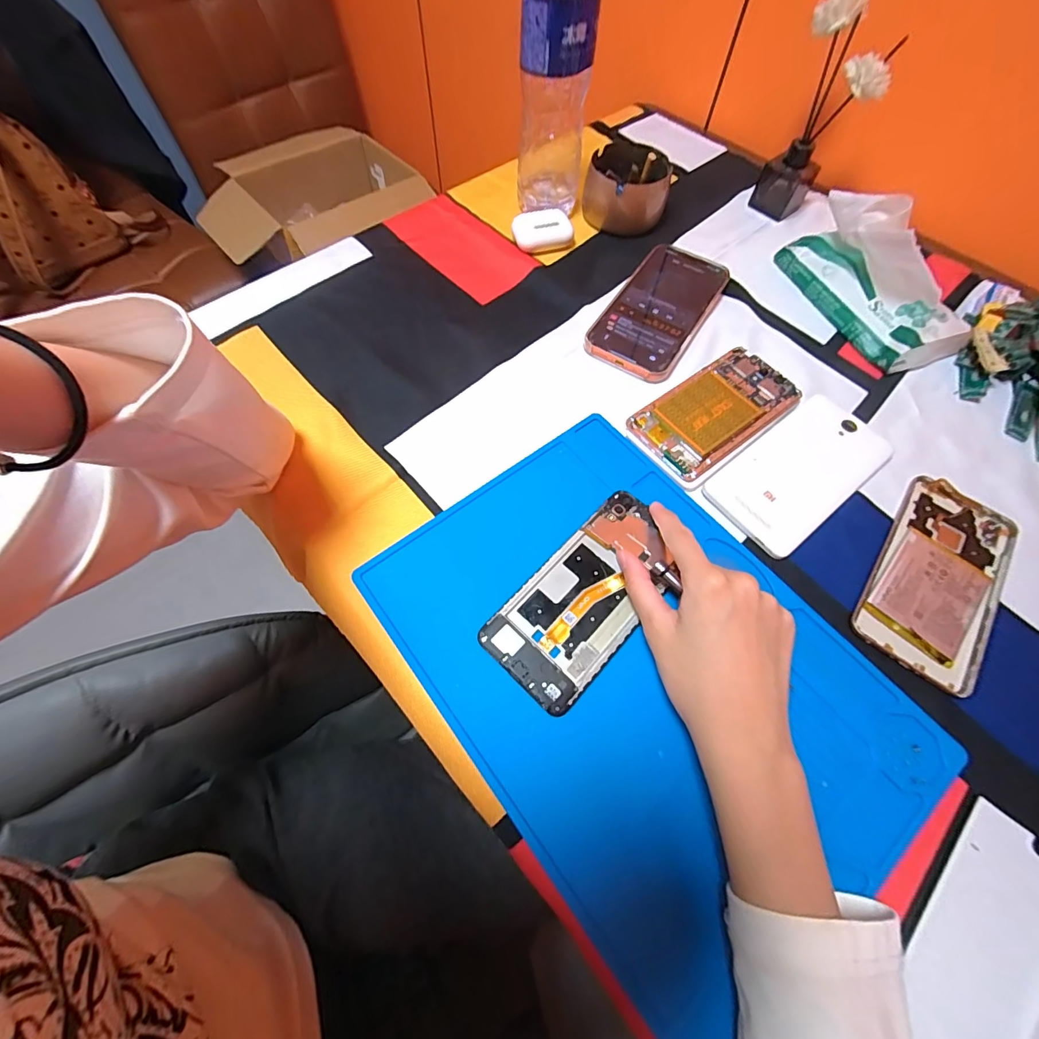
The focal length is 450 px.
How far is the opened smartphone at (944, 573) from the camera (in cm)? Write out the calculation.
Edge pixels: (978, 502), (906, 667)
Physical size across the view ≈ 12.6 cm
Size in pixels = sqrt((978 - 906)^2 + (667 - 502)^2) = 180 px
Depth = focal length * physical size / size in pixels = 450 * 12.6 / 180 = 31.5 cm
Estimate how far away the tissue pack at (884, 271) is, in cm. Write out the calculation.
Edge pixels: (827, 196), (966, 344)
Physical size across the view ≈ 18.2 cm
Size in pixels = sqrt((966 - 827)^2 + (344 - 196)^2) = 203 px
Depth = focal length * physical size / size in pixels = 450 * 18.2 / 203 = 40.3 cm
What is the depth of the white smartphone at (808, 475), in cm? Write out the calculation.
Edge pixels: (737, 527), (854, 416)
Physical size across the view ≈ 12.4 cm
Size in pixels = sqrt((854 - 737)^2 + (527 - 416)^2) = 161 px
Depth = focal length * physical size / size in pixels = 450 * 12.4 / 161 = 34.7 cm
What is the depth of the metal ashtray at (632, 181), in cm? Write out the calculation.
Edge pixels: (623, 138), (623, 236)
Physical size across the view ≈ 10.4 cm
Size in pixels = 236 - 138 = 98 px
Depth = focal length * physical size / size in pixels = 450 * 10.4 / 98 = 47.8 cm
